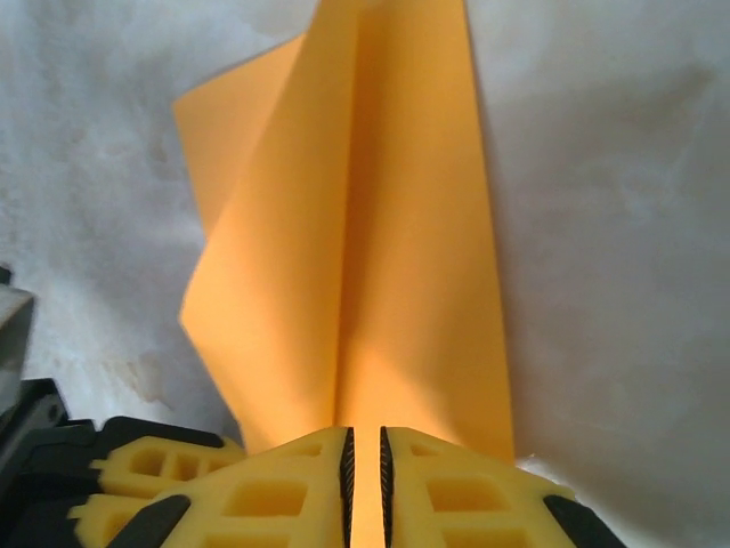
(1) How far apart are the jaw tips and the orange-yellow paper located at (x=343, y=305)? Measure in centimetres. Number only.
Solution: 3.4
